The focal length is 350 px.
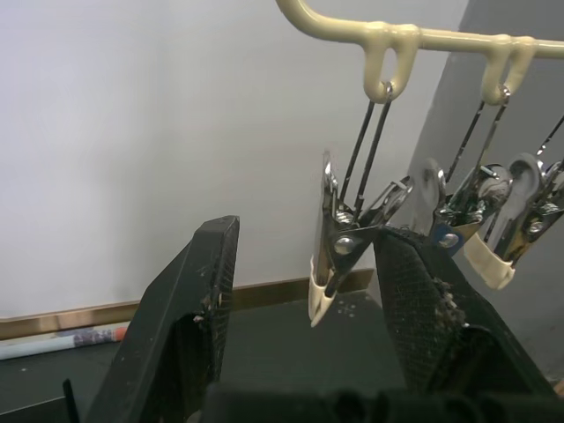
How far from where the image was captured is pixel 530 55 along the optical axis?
19.0 cm

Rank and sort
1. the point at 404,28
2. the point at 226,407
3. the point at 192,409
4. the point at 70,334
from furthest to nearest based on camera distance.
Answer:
the point at 70,334
the point at 404,28
the point at 192,409
the point at 226,407

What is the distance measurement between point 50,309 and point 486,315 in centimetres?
106.4

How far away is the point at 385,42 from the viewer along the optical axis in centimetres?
15.0

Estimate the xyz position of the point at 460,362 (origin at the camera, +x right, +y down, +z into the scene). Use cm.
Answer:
(3.3, 2.8, 6.4)

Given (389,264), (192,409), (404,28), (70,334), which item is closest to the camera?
(192,409)

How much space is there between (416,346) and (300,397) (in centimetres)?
3.8

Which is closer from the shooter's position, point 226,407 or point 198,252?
point 226,407

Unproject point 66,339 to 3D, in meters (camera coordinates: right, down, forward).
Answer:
(-0.564, 0.334, 0.892)

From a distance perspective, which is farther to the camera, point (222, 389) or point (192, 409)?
point (192, 409)

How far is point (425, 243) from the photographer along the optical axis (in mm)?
82

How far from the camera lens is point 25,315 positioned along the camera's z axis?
867 mm

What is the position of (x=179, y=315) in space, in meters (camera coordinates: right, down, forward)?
(-0.018, 0.018, 0.061)

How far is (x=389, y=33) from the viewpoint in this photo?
5.85 inches

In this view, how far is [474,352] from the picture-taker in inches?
2.45

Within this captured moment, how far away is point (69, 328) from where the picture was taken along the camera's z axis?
91.4 centimetres

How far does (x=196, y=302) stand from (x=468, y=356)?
5.1 cm

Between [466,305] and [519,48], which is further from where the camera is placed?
[519,48]

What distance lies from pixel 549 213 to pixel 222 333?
0.216m

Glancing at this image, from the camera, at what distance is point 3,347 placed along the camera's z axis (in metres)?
0.846

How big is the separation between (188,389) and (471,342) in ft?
0.172

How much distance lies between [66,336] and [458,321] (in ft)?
3.513

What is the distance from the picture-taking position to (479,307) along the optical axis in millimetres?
64
